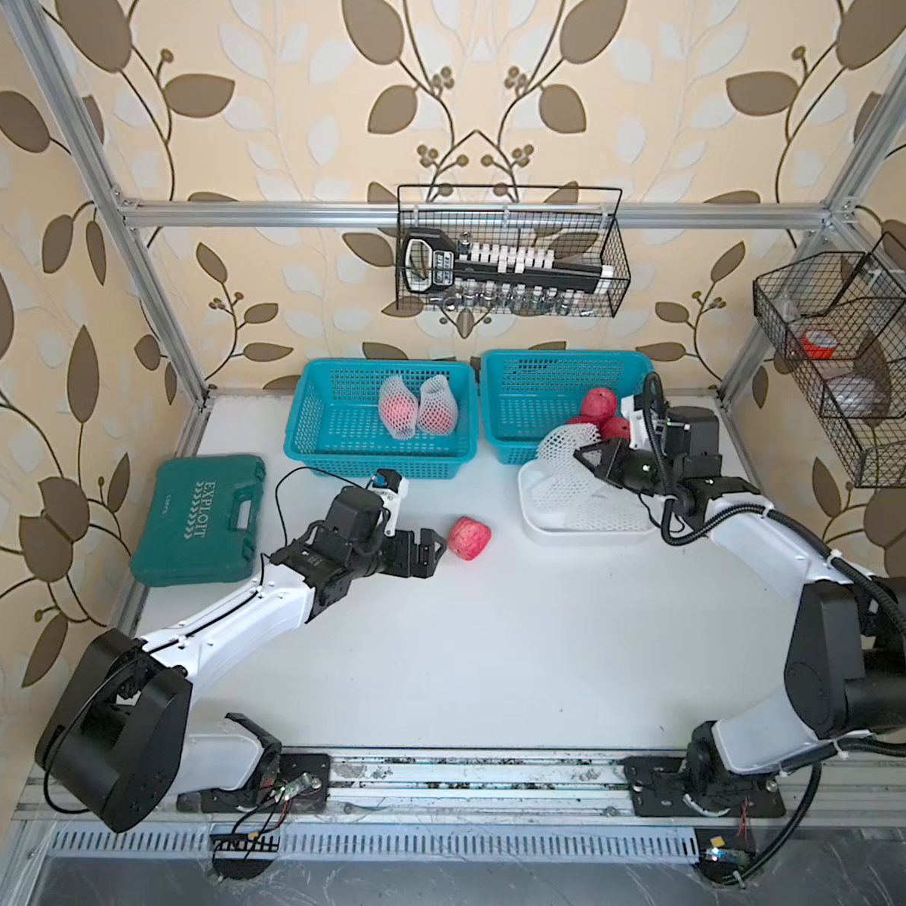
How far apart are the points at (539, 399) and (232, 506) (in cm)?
66.6
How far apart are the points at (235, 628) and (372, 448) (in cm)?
65.2
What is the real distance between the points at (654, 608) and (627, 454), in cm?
28.2
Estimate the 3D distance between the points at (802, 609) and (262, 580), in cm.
50.1
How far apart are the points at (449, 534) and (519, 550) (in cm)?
13.1
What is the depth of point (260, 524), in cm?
102.9
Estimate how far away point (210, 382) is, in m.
1.26
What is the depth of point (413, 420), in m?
1.11
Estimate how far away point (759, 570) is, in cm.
56.4
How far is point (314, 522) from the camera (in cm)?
67.9
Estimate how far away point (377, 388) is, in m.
1.17
